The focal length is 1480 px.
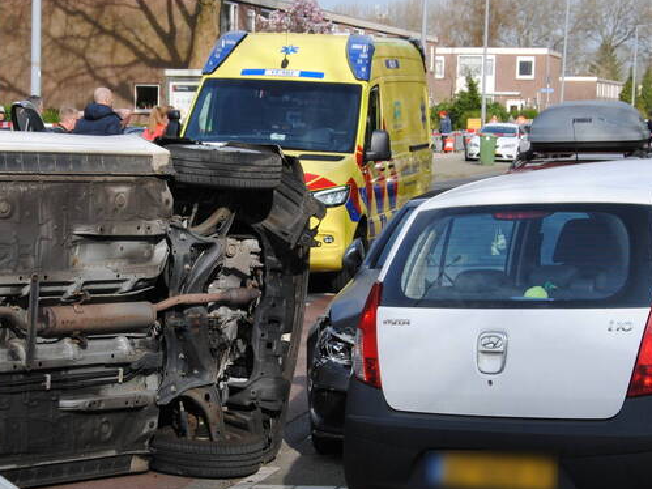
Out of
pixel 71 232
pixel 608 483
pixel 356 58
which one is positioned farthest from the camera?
pixel 356 58

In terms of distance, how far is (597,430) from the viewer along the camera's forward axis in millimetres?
5687

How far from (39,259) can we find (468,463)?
8.37ft

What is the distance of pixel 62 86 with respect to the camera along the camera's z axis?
166 feet

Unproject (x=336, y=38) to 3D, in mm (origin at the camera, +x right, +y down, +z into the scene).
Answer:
(114, -2351, 17067)

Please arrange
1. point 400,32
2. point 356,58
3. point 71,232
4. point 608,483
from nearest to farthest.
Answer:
1. point 608,483
2. point 71,232
3. point 356,58
4. point 400,32

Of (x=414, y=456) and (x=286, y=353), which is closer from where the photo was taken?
(x=414, y=456)

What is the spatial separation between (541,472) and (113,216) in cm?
281

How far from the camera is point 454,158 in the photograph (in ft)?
200

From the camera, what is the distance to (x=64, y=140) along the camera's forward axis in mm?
7540

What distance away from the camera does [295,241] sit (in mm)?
8416

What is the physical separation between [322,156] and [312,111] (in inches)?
30.2

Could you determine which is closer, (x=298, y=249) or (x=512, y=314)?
(x=512, y=314)

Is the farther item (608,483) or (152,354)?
(152,354)

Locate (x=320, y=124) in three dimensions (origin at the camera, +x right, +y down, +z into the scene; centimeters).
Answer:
(-6, -132, 1646)

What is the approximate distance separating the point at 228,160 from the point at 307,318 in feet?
21.3

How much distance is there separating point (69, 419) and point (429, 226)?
229 centimetres

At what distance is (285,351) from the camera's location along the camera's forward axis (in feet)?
28.5

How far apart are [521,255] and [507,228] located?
8.4 inches

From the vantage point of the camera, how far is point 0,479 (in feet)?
8.07

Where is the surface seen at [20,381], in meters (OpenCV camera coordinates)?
(-1.53, 0.68, 7.30)

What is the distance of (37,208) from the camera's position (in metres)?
7.22

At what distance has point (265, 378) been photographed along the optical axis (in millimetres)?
8512
